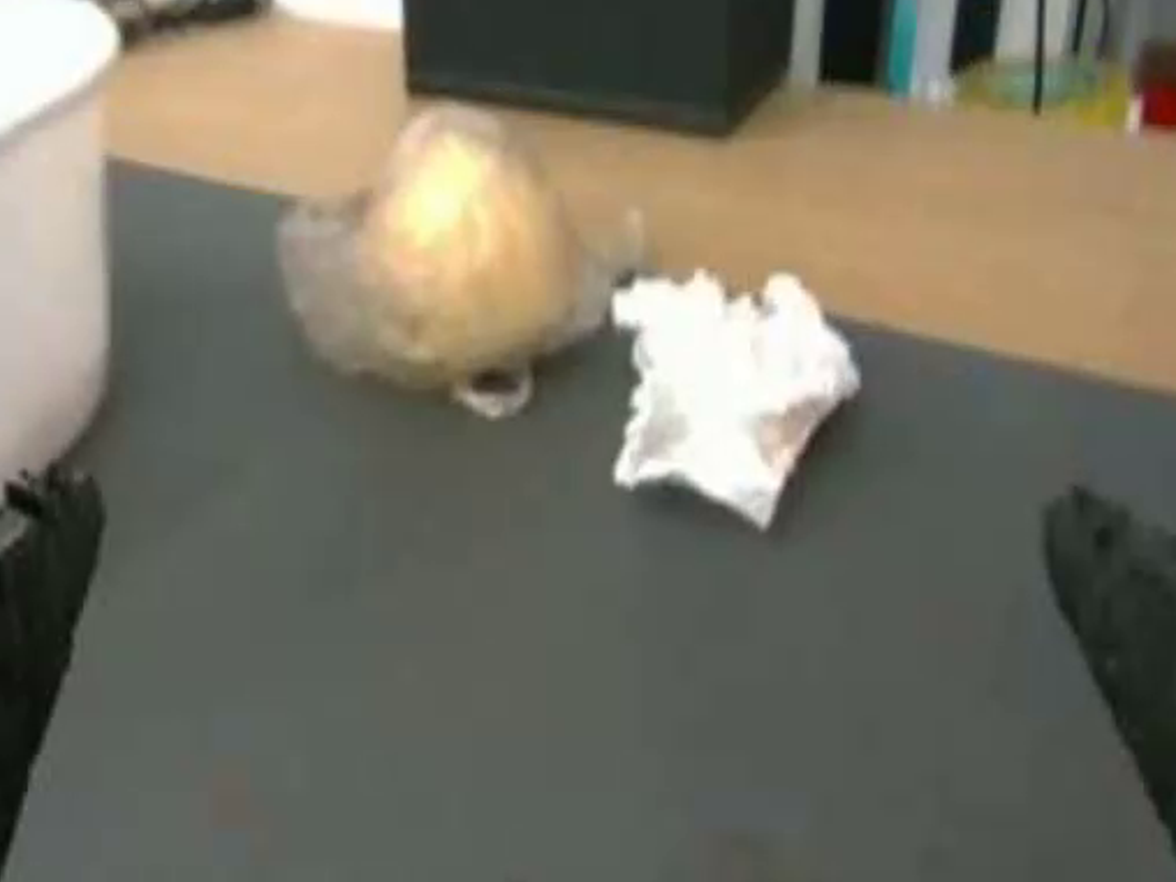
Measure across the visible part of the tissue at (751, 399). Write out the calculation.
True span: about 7.0 cm
Edge pixels: (630, 399), (850, 399)
Span in the image = 850 - 630 = 220 px
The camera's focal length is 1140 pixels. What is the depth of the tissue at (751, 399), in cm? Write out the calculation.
Depth = focal length * true span / span in the image = 1140 * 7.0 / 220 = 36.3 cm
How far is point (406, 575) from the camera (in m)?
0.334
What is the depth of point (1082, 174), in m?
0.551
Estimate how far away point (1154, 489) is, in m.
0.339
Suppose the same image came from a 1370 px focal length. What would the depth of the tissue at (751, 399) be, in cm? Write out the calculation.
Depth = focal length * true span / span in the image = 1370 * 7.0 / 220 = 43.6 cm
